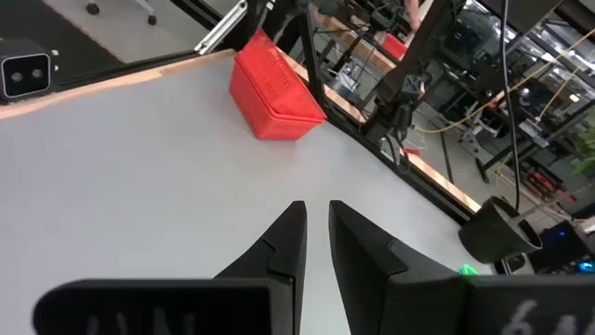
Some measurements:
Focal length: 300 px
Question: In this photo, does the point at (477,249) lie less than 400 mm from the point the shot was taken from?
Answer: nope

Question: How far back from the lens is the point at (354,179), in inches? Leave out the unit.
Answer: 21.7

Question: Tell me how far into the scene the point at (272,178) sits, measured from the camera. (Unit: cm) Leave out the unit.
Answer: 43.2

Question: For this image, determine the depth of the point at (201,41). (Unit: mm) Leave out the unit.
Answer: 572

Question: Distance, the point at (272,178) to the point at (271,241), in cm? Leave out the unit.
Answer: 35.8

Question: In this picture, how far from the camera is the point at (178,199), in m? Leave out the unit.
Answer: 0.323

